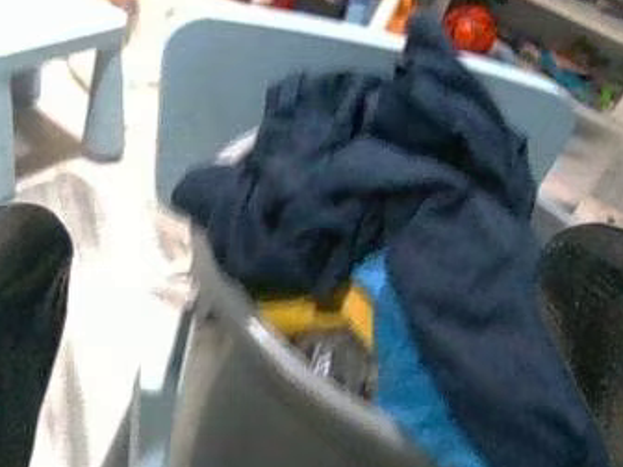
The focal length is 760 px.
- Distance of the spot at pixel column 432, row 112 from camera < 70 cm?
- yes
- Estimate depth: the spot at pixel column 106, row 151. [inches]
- 53.7 in
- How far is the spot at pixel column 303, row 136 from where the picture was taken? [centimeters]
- 50.2 cm
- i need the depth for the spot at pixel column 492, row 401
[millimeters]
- 349 mm
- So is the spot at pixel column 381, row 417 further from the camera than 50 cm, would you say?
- no
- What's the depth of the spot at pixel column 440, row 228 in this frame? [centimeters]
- 41.1 cm
